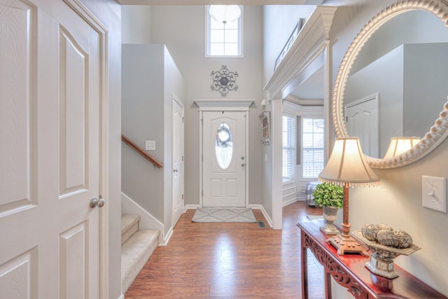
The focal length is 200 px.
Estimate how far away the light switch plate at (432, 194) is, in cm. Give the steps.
Opposite edges: (434, 176), (434, 210)
True span ≈ 12.2 cm
Span in the image = 210 - 176 = 34 px
Depth = focal length · true span / span in the image = 200 · 12.2 / 34 = 71.8 cm
